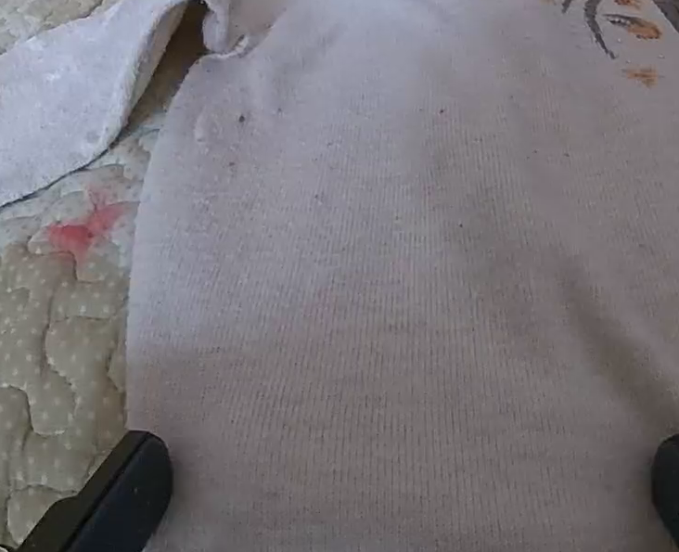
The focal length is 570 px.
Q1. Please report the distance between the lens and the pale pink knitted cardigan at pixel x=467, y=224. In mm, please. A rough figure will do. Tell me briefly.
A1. Around 145 millimetres.

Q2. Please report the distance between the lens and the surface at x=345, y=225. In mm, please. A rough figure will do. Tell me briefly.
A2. Around 150 millimetres.

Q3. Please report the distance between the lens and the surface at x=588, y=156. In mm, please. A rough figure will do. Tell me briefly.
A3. Around 156 millimetres.

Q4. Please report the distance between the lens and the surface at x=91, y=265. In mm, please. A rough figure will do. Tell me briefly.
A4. Around 156 millimetres.

